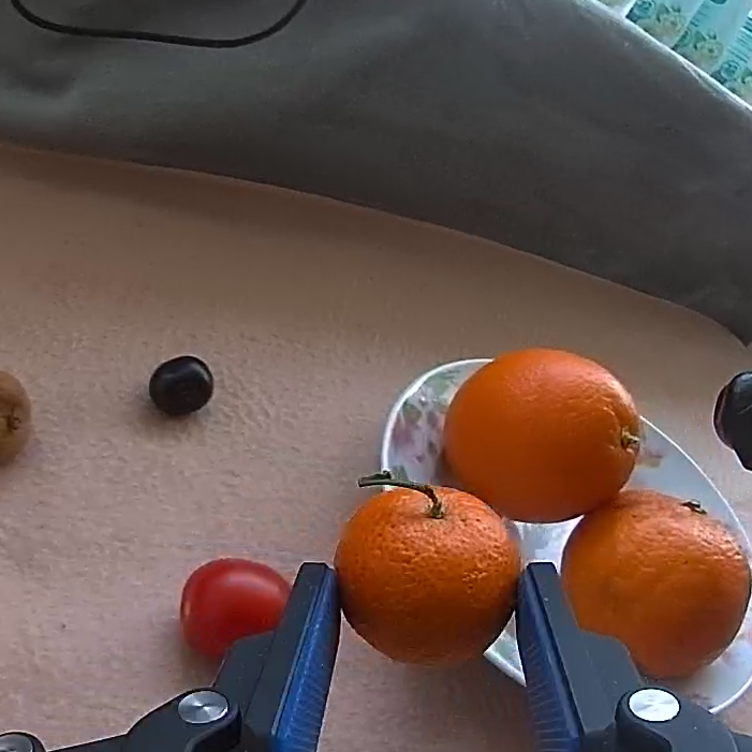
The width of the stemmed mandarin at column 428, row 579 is 3.3 cm.
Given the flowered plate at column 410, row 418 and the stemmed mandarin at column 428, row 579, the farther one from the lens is the flowered plate.
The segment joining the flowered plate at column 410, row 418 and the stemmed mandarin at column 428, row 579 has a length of 13.9 cm.
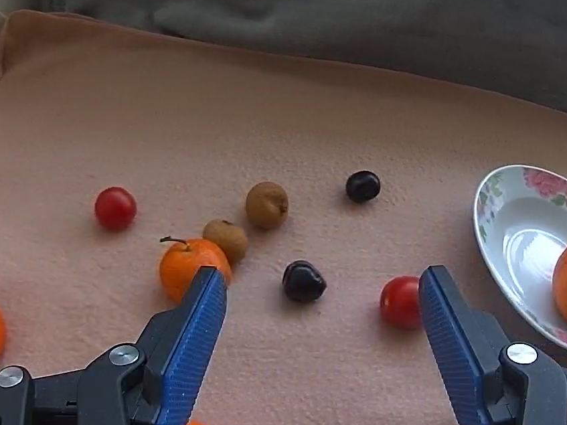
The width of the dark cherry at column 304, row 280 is 2.5 cm.
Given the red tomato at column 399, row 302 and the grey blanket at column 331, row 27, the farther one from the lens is the grey blanket.
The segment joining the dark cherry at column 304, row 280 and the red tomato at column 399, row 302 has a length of 5.3 cm.
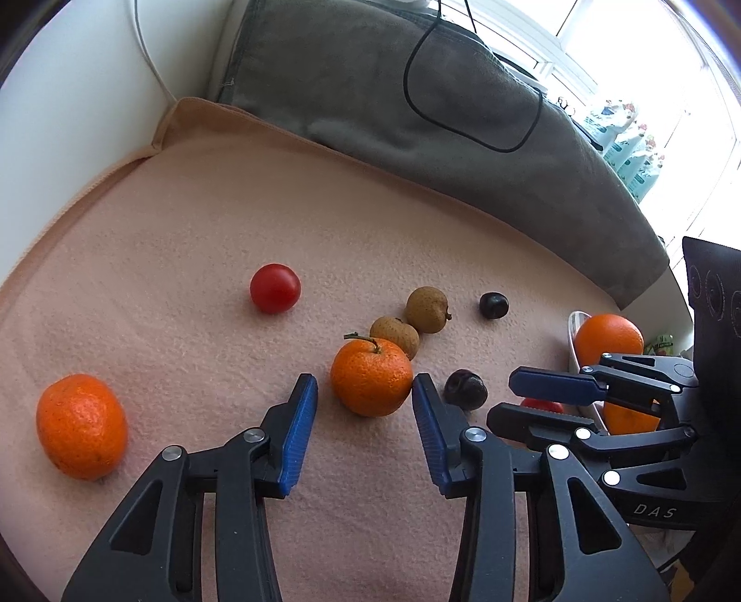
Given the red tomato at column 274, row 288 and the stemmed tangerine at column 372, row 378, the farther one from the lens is the red tomato.
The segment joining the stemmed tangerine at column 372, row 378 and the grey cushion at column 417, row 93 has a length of 27.0 cm.
